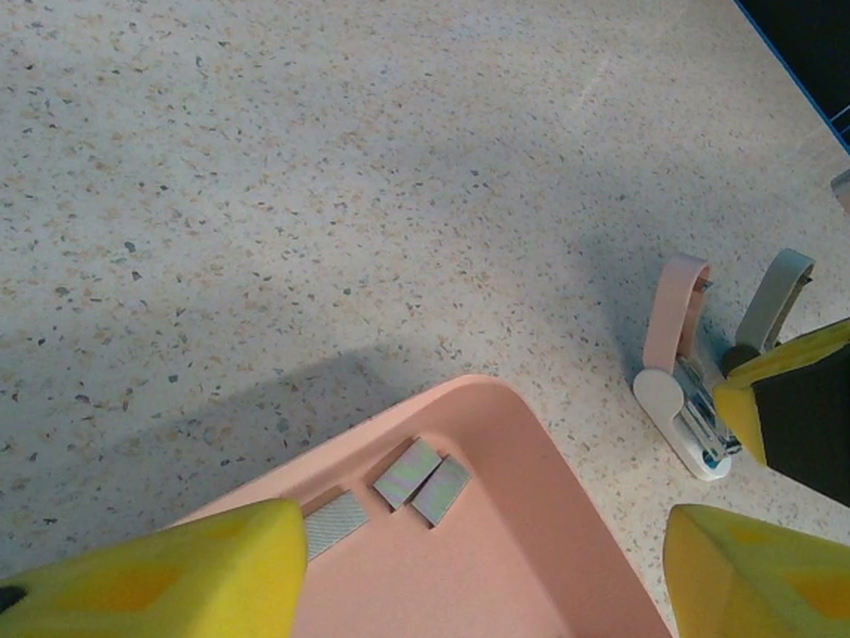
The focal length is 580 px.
Relative to the gripper, where exactly is the pink tray at (x=523, y=574): left/right, above/below, ahead/behind? (Unit: centimetres) Round it. Return JSON. Use signs: + is right and down and forward.
=> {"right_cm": 2, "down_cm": 11, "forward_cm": 8}
